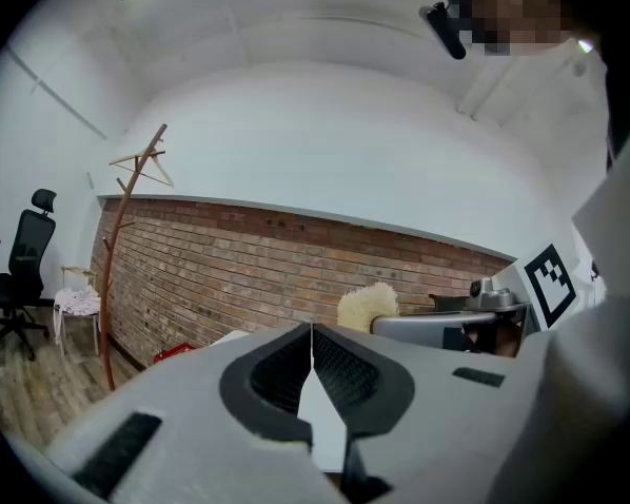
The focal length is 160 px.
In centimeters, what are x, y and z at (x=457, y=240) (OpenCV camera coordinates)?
(78.2, -5.5, 70.6)

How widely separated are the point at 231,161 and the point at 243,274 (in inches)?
25.92

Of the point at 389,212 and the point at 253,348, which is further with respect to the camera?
the point at 389,212

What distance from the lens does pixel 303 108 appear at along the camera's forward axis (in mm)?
798

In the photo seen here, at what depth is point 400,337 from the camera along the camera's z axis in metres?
0.11

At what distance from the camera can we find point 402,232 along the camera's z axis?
2.528ft

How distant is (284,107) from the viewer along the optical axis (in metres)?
0.82

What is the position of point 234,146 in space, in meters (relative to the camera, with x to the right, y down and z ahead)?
(-0.491, -0.649, 0.796)

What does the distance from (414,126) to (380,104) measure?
0.25 m

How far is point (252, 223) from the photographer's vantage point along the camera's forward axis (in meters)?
0.87

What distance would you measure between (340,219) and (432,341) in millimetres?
720

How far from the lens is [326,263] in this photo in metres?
0.83

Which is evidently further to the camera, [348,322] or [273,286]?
[273,286]

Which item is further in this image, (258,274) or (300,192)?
(258,274)

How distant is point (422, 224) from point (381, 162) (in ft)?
1.24

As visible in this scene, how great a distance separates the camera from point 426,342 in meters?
0.10

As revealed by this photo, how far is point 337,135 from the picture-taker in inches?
29.94

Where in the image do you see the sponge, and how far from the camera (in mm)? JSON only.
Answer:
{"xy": [367, 306], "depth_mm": 143}
